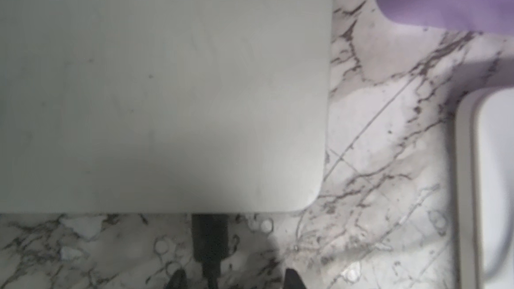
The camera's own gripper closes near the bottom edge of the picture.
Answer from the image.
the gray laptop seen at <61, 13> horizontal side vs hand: left
